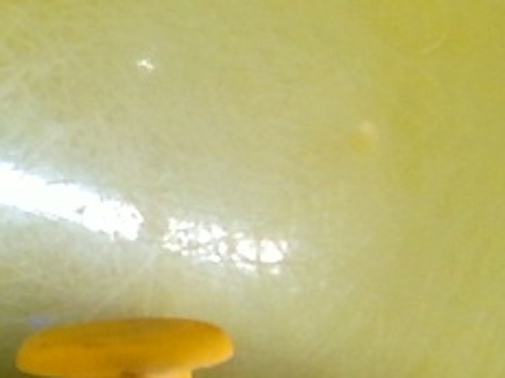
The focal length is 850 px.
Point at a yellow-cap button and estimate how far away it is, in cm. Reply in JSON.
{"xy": [127, 363], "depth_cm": 14.4}
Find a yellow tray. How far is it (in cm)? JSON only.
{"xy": [477, 86], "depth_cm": 18.5}
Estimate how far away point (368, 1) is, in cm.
18.0
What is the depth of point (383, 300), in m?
0.182
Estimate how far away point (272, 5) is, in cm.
17.7
